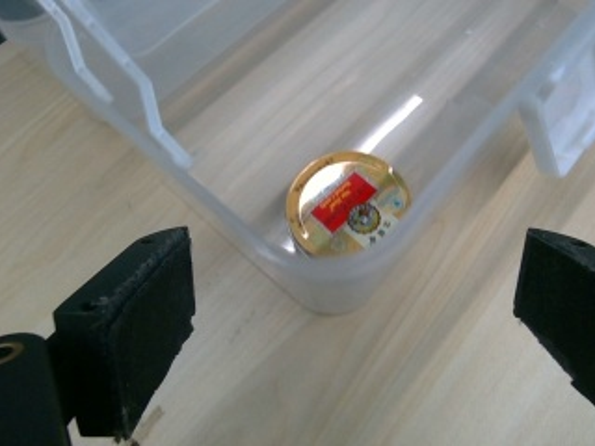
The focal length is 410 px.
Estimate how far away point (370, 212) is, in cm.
23.3
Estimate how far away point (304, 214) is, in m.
0.235
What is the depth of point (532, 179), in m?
0.252
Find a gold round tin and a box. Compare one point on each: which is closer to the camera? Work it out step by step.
Gold round tin: at (348, 194), depth ≈ 23.7 cm
Box: at (246, 86), depth ≈ 29.5 cm
Compare the depths: 23.7 < 29.5
Closer: gold round tin
